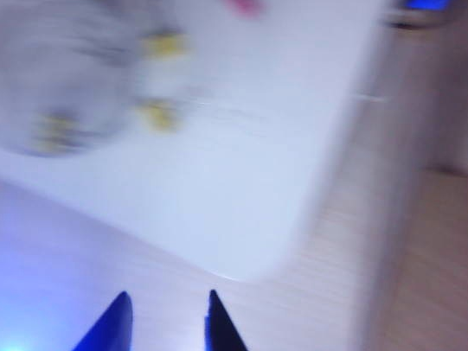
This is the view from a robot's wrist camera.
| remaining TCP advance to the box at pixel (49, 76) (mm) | 207 |
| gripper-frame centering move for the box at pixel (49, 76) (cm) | left: 11; down: 3 |
